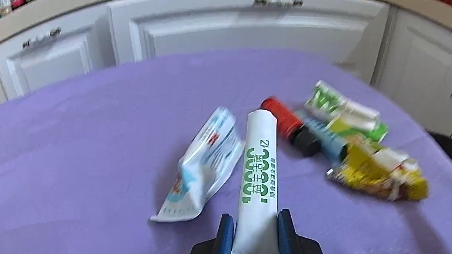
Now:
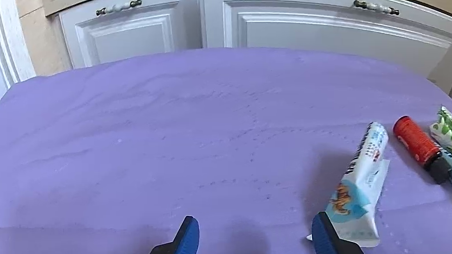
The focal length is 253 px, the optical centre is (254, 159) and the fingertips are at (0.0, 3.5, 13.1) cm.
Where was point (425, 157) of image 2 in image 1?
[287, 133]
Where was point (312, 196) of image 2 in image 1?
[163, 182]
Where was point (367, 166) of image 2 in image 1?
[200, 148]
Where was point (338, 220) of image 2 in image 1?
[175, 200]
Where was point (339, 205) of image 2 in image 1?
[176, 187]
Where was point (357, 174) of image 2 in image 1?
[186, 156]
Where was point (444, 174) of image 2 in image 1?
[309, 146]
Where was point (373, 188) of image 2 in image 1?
[220, 168]
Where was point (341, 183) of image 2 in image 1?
[178, 166]
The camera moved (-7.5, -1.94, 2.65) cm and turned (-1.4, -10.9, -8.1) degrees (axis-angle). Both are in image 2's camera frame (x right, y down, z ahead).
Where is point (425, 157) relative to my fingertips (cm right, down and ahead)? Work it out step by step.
In image 1: (287, 133)
Lens distortion: too large to triangulate
Depth ≈ 18.2 cm
Right of the camera ≈ 14.8 cm
Down from the camera ≈ -0.1 cm
From the fingertips = (right, down, depth) − fingertips = (14.8, -0.1, 18.2) − (0.0, 3.5, 13.1) = (14.8, -3.6, 5.1) cm
Between the fingers? no
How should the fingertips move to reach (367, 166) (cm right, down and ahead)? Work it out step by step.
In image 1: (200, 148)
Lens distortion: too large to triangulate
Depth ≈ 14.9 cm
Right of the camera ≈ 7.2 cm
Down from the camera ≈ 0.5 cm
From the fingertips = (right, down, depth) − fingertips = (7.2, 0.5, 14.9) − (0.0, 3.5, 13.1) = (7.2, -3.0, 1.8) cm
Between the fingers? no
